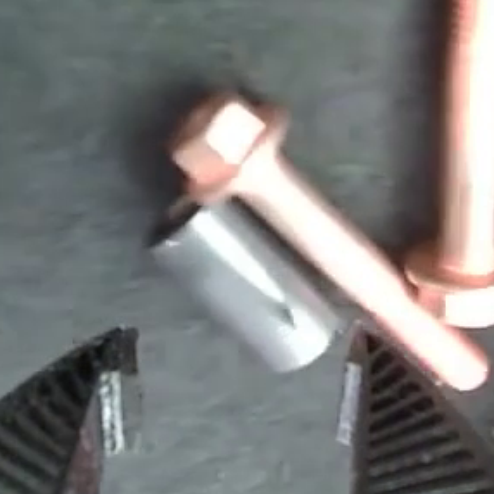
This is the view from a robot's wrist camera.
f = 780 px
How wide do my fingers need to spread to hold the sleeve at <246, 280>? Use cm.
2.0 cm

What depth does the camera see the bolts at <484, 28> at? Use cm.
13.5 cm

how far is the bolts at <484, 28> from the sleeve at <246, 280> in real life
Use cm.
6.3 cm

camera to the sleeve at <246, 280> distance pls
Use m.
0.156 m

